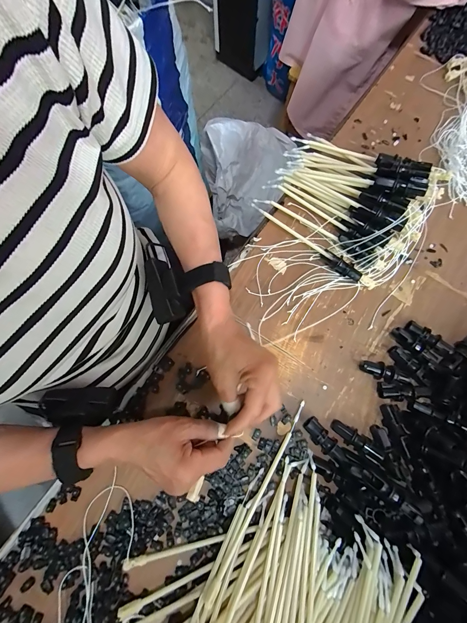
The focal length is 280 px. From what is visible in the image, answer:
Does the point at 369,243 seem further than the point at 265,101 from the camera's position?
No

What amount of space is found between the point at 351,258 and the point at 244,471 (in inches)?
13.55

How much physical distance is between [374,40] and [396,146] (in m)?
0.363

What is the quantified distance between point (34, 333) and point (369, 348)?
40.5 centimetres

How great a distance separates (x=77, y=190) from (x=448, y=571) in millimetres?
504

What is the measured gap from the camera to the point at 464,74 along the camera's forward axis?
1.691 feet

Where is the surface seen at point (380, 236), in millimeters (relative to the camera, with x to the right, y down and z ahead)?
(211, -107, 404)

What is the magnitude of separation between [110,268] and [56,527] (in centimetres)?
33.5

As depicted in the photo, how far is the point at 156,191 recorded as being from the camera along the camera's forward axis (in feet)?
1.079

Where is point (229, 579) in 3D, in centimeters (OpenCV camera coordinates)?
(-0.4, 30.9, 32.5)

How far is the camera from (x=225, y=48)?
1291mm

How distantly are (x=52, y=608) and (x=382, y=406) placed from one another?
18.29 inches

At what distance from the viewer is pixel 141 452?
10.92 inches

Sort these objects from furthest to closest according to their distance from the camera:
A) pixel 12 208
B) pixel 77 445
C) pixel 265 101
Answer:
1. pixel 265 101
2. pixel 77 445
3. pixel 12 208

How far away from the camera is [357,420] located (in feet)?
1.281

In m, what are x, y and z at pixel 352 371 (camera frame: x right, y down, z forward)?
(0.171, 0.086, 0.405)

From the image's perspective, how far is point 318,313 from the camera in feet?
1.381

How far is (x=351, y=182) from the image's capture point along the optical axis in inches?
16.80

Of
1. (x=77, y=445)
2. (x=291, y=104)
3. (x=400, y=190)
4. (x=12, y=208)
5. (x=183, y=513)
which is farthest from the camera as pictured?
(x=291, y=104)

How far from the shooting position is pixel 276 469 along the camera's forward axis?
14.64 inches

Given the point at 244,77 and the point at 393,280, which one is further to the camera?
the point at 244,77

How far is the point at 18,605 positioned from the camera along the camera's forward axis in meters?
0.322

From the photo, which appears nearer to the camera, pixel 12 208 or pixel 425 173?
pixel 12 208
